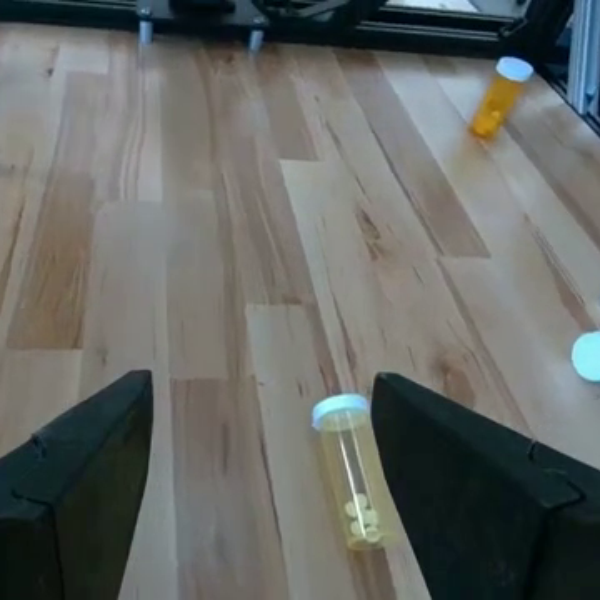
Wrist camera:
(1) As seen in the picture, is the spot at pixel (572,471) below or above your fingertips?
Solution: below
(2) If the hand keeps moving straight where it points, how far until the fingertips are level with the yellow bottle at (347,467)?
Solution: 0.112 meters
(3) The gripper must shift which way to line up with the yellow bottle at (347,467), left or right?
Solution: right
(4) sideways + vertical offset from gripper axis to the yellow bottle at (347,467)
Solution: 0.047 meters to the right, 0.100 meters down
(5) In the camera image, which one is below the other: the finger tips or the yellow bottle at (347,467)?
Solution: the yellow bottle at (347,467)
